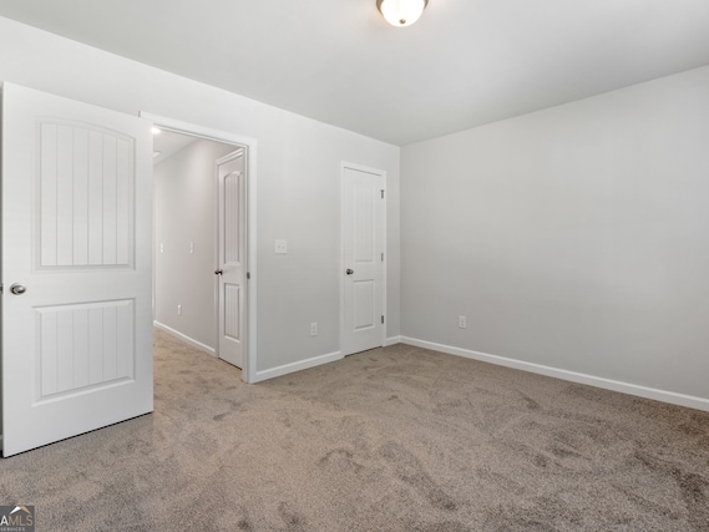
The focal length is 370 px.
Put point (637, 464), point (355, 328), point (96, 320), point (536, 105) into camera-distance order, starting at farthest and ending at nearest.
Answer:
point (355, 328) > point (536, 105) > point (96, 320) > point (637, 464)

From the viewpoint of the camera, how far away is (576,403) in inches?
108

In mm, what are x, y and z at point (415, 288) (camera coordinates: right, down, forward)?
(727, 269, 4392)

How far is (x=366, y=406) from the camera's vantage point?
264cm

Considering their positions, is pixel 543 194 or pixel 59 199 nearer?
pixel 59 199

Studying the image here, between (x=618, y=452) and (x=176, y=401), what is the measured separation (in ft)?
9.39

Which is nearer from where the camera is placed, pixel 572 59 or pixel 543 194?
pixel 572 59

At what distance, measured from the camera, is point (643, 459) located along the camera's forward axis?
1978 mm

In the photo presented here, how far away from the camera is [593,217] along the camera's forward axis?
10.1 feet

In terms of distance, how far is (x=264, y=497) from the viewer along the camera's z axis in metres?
1.65

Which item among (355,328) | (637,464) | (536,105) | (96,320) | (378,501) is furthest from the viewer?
(355,328)

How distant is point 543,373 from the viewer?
337 centimetres

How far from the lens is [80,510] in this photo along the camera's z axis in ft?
5.12

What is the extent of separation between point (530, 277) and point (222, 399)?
9.46 ft

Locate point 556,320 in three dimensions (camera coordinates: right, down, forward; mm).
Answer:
(1808, 492, 3302)

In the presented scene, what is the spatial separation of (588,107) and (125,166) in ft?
11.7

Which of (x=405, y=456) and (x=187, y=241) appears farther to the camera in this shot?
(x=187, y=241)

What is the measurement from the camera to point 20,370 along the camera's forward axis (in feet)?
6.59

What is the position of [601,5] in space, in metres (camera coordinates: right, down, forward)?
(1.29, -1.36, 1.92)

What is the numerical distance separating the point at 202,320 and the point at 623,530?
3.93m

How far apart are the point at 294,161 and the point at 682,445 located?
11.3 ft

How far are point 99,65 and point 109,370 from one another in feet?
6.38

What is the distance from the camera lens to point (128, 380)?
2.42 m
